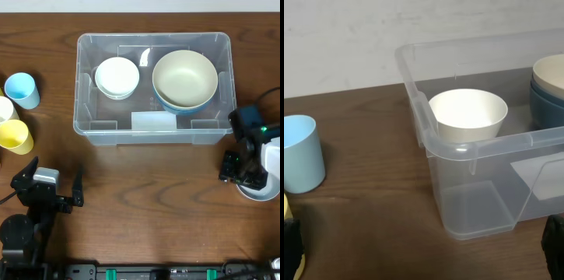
Along the gripper's pointing direction, would the container at (478,148) lie beyond a 50 millimeters advance?
A: Yes
B: No
A
Determine the left-right offset of the container at (478,148) from the fingertips.
A: left: 44 millimeters
B: right: 44 millimeters
B
